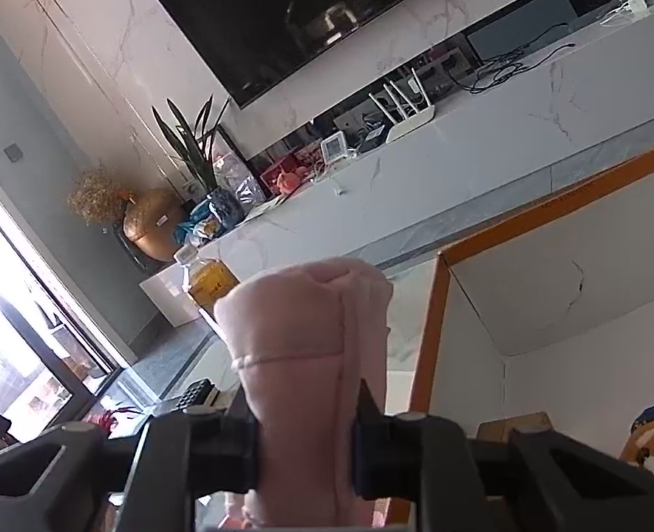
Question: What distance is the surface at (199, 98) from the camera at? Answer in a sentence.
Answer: The camera is separated from the surface at (199, 98) by 2.24 metres.

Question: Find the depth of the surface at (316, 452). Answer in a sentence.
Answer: In camera coordinates, the surface at (316, 452) has a depth of 0.10 metres.

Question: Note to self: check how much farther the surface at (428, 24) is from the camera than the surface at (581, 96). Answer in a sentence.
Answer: Taking the surface at (581, 96) as the reference, the surface at (428, 24) is farther away by 0.28 metres.

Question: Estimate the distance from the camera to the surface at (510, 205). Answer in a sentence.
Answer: From the viewpoint of this photo, the surface at (510, 205) is 1.59 metres away.

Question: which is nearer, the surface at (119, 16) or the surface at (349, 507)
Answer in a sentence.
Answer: Out of the surface at (119, 16) and the surface at (349, 507), closest to the camera is the surface at (349, 507).

